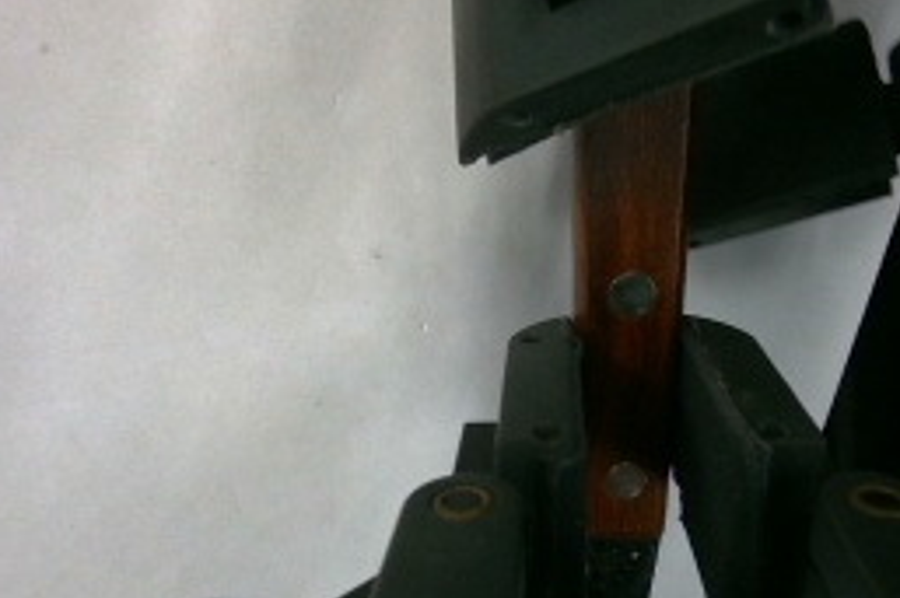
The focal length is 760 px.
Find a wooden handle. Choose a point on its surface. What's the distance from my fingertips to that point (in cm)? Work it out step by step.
Where the fingertips would meet: at (627, 380), depth ~ 11.4 cm
Wooden handle: at (632, 138), depth ~ 8.0 cm
Ahead = object depth - fingertip depth = 8.0 - 11.4 = -3.4 cm
Right of the fingertips ~ -0.2 cm
Down from the fingertips ~ -2.8 cm
Straight-line distance = sqrt(ahead**2 + right**2 + down**2) = sqrt((-3.4)**2 + (-0.2)**2 + (-2.8)**2) = 4.4 cm
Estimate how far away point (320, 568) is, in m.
0.126
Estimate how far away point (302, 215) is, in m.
0.121
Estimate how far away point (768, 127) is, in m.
0.107
